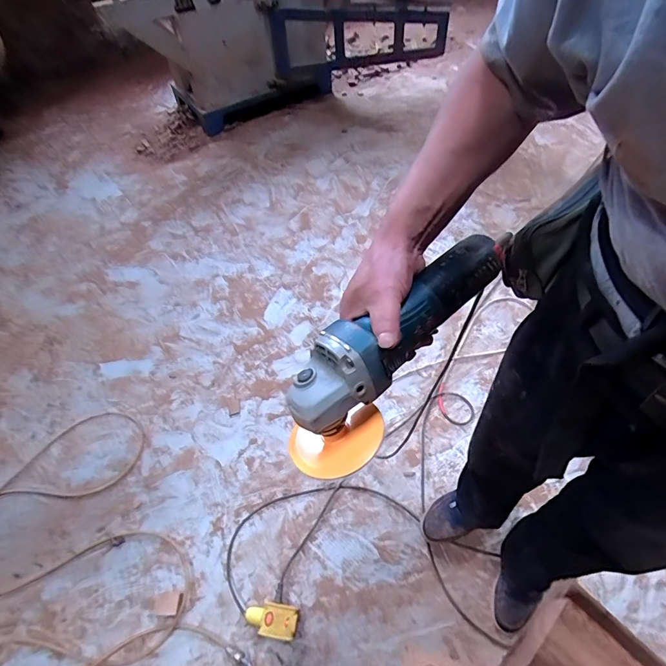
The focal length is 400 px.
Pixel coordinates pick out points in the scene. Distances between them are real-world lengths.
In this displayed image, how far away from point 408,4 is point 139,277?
1791mm

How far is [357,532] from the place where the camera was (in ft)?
3.459

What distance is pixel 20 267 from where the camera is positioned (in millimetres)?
1652

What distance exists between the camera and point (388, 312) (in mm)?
352

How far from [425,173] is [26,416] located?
1.448m

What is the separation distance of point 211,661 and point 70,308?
1276mm

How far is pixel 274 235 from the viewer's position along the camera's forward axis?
172.7 centimetres

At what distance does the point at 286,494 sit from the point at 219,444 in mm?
259

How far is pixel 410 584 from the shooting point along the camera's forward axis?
0.992m

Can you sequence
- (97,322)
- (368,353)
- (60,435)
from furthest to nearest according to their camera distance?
(97,322), (60,435), (368,353)

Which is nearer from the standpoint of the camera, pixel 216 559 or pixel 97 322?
pixel 216 559

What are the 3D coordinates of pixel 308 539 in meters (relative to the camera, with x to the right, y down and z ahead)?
(-0.064, 0.547, 1.047)

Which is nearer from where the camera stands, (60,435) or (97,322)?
(60,435)

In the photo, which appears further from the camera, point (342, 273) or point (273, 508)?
point (342, 273)

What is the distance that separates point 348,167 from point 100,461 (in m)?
1.667

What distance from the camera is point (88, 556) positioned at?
1.042 metres

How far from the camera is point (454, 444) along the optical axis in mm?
1160

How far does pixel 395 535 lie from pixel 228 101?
82.79 inches

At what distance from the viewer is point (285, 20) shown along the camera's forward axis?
2.108 m

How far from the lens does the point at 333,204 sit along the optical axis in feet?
6.010

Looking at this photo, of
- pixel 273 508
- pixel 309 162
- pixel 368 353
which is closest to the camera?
pixel 368 353

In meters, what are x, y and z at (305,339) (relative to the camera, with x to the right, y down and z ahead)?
(-0.098, 0.022, 1.408)

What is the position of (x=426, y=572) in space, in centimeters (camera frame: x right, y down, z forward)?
(23.6, 60.5, 100.1)
